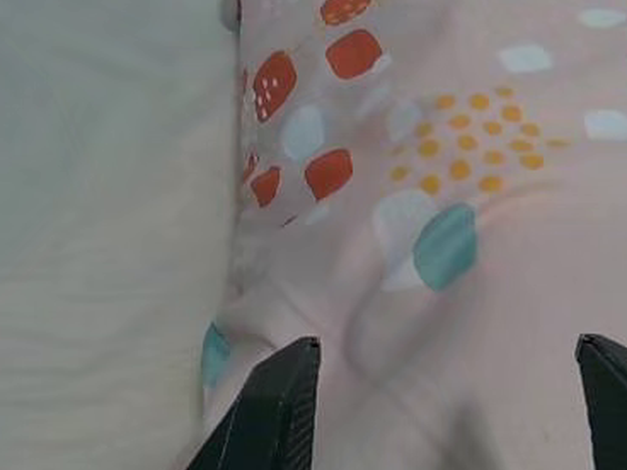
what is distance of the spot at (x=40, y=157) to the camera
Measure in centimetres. 45.2 centimetres
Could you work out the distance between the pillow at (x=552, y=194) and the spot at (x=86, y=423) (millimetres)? 246 millimetres
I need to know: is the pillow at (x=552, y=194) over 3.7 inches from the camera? Yep
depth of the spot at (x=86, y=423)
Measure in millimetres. 333 millimetres
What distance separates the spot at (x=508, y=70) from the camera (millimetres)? 245 millimetres
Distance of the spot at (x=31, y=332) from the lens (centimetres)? 36.8 centimetres
